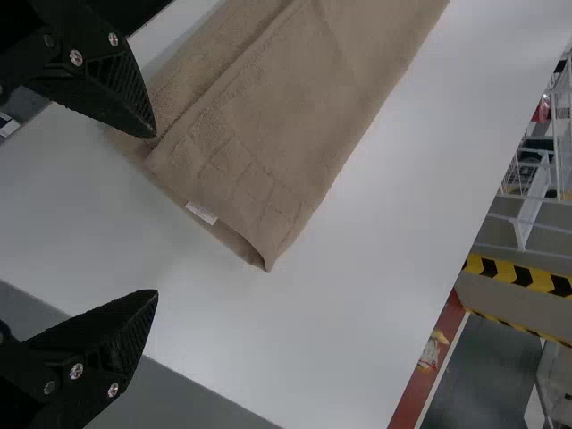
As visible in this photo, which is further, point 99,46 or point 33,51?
point 99,46

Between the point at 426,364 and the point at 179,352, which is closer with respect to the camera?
the point at 179,352

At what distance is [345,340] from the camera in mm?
431

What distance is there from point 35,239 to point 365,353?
1.317ft

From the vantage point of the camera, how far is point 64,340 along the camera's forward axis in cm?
11.4

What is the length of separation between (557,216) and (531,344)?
365.0cm

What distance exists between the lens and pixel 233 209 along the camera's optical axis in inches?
10.51

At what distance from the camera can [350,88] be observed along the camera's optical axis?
13.85 inches

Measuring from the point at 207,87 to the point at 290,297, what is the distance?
8.39 inches

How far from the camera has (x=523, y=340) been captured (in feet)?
14.723

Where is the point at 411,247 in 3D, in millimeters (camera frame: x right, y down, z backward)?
(175, 50, -507)

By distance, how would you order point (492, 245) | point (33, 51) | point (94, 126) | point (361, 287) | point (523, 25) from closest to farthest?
point (33, 51), point (94, 126), point (361, 287), point (523, 25), point (492, 245)

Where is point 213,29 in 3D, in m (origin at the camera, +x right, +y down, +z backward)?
(-0.056, -0.133, -0.253)

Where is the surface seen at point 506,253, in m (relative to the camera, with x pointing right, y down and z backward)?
(1.361, 0.259, -2.198)

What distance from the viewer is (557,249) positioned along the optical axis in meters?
2.038

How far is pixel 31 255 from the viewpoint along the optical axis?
0.682 feet

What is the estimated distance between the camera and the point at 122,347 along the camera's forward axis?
0.130 meters

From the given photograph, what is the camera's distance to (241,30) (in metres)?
0.269

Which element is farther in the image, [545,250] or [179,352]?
[545,250]

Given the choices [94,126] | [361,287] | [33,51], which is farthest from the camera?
[361,287]

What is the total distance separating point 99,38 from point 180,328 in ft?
0.733

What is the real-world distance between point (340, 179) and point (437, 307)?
1.143 ft

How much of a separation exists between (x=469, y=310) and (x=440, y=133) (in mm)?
2799
